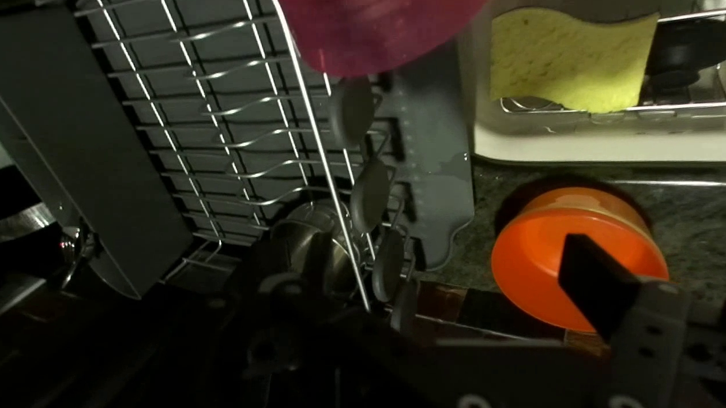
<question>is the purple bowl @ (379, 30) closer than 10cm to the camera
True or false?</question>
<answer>false</answer>
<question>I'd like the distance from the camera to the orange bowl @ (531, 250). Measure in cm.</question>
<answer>37.1cm</answer>
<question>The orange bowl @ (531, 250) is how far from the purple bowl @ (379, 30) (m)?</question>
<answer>0.269m</answer>
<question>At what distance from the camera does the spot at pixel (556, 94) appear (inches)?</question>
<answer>14.0in</answer>
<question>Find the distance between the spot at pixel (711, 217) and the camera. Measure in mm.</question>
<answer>300mm</answer>
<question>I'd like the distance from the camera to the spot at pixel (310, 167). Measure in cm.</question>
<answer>40.3cm</answer>
